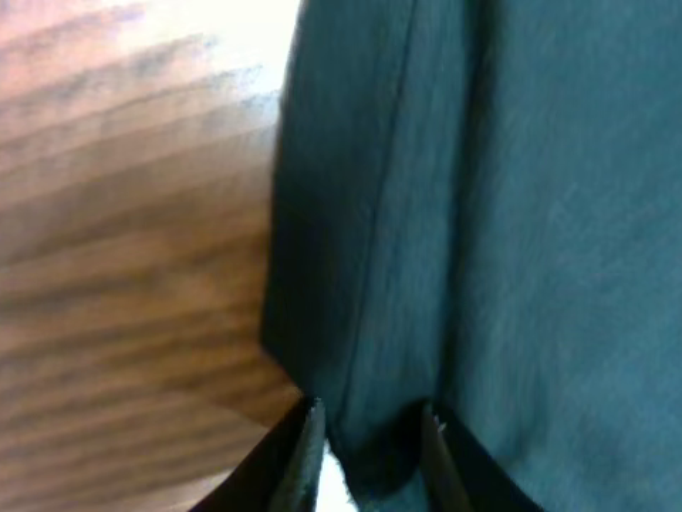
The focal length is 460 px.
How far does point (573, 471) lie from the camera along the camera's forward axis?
4.19 inches

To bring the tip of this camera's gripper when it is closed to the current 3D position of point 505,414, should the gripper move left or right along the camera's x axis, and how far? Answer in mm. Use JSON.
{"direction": "right", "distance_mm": 30}

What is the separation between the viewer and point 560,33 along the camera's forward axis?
87 mm

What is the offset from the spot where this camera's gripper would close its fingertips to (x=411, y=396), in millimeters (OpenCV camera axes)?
(9, -4, 1)

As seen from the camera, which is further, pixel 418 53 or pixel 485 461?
pixel 418 53

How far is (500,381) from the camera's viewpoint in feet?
0.321

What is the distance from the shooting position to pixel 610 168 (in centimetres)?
9.3

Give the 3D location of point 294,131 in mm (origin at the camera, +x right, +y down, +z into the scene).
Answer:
(-8, -23, 87)

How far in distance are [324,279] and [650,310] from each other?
7.6 centimetres

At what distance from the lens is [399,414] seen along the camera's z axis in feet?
0.317

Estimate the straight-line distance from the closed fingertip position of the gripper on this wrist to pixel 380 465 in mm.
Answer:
11

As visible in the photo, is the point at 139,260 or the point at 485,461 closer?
the point at 485,461

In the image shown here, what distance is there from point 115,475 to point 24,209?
5.4 centimetres

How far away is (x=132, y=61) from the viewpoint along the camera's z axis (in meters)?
0.083

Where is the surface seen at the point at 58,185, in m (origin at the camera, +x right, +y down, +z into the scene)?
(-0.050, -0.012, 0.085)

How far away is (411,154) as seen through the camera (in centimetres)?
9.0

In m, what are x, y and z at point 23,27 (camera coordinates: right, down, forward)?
(-0.053, -0.038, 0.081)

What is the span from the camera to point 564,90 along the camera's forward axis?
0.089 metres

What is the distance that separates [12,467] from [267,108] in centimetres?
8.4

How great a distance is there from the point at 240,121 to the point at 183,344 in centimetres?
4.4

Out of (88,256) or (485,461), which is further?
(88,256)

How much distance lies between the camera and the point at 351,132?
0.088m

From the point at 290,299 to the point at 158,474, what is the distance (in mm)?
45
